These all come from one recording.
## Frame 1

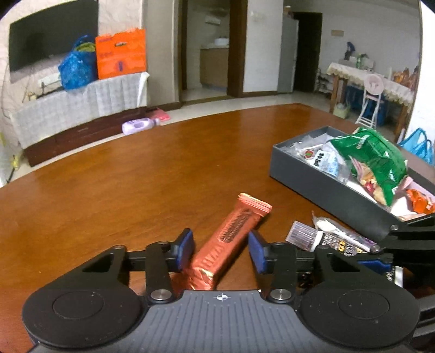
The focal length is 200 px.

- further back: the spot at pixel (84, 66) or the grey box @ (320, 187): the spot at pixel (84, 66)
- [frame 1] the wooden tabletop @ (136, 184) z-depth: 10.0 inches
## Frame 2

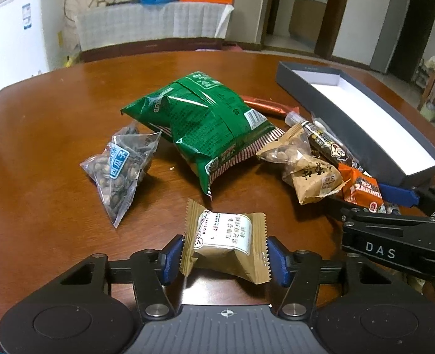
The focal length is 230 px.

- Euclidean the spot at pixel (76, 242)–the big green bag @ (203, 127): 5.6 inches
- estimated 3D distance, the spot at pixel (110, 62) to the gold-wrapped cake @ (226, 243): 20.2 inches
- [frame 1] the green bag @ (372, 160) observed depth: 8.5 inches
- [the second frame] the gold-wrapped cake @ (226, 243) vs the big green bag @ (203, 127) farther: the big green bag
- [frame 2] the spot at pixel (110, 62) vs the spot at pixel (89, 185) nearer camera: the spot at pixel (89, 185)
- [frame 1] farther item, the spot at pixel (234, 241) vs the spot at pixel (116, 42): the spot at pixel (116, 42)
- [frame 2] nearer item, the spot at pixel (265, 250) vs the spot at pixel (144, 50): the spot at pixel (265, 250)
